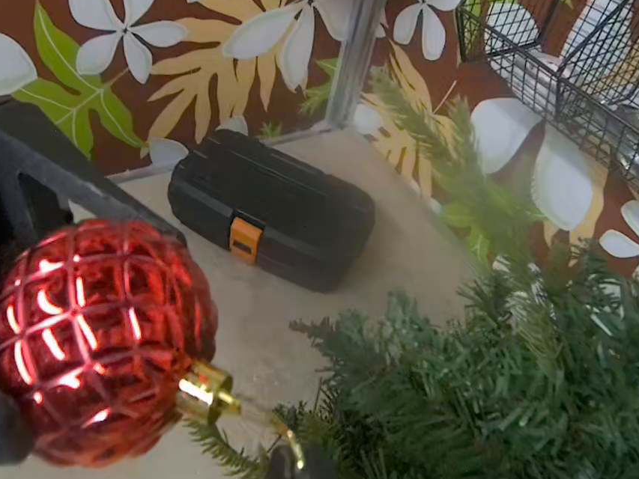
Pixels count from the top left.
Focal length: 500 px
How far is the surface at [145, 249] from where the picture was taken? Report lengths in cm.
The depth is 11.6 centimeters.
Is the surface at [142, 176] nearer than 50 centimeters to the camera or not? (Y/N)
N
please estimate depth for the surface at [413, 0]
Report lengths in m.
Maybe 0.702 meters.
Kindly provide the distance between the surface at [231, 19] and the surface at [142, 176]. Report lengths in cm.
About 24.9 centimeters.
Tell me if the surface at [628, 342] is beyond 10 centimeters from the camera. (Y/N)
Y
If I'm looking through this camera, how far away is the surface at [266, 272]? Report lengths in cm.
Roughly 62.2 centimeters.
